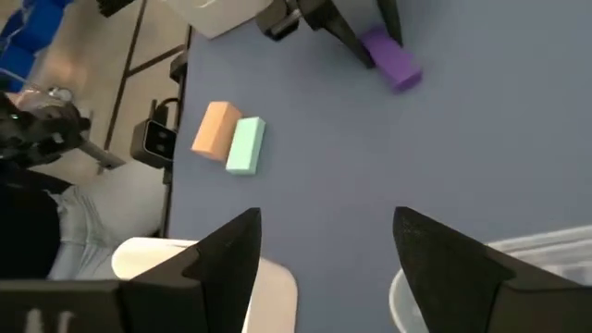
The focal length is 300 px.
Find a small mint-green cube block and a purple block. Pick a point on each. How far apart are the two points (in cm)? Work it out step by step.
Small mint-green cube block: at (243, 156), depth: about 30.7 cm
Purple block: at (393, 60), depth: about 26.7 cm
Gap across the image: about 16.5 cm
Depth gap = 30.7 - 26.7 = 4.0 cm
Total distance = sqrt(gap across the image^2 + depth gap^2) = sqrt(16.5^2 + 4.0^2) = 17.0 cm
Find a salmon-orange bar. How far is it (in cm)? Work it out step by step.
Position in the image: (213, 141)
Edge pixels: (207, 157), (227, 101)
Apparent size = sqrt((227 - 207)^2 + (157 - 101)^2) = 59 px
True size: about 6.5 cm
Distance from the camera = focal length * true size / apparent size = 300 * 6.5 / 59 = 33.1 cm
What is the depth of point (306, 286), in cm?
24.5
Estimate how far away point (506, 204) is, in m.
0.20
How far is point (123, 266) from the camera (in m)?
0.24
